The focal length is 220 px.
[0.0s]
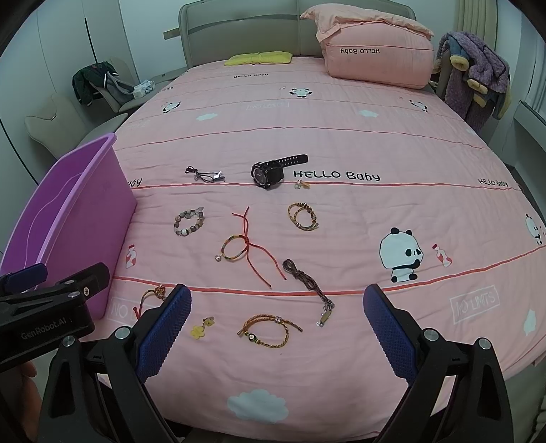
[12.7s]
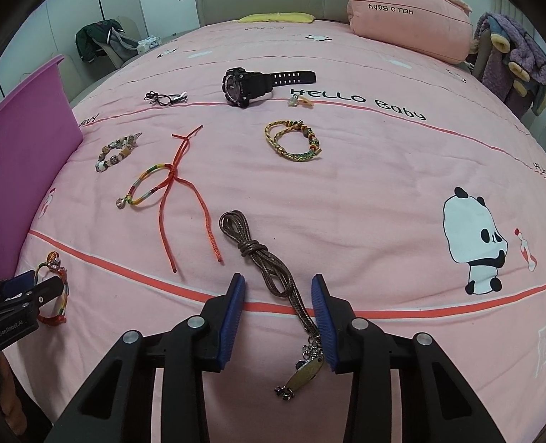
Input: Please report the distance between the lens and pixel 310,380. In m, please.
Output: 0.086 meters, roughly.
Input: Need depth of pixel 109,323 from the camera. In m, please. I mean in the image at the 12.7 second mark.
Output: Depth: 0.103 meters.
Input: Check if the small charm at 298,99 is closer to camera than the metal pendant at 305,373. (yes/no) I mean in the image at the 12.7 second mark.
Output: no
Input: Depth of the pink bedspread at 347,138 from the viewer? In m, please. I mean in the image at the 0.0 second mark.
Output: Roughly 0.567 meters from the viewpoint.
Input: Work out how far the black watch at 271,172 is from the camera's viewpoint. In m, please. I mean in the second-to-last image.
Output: Looks like 0.432 meters.
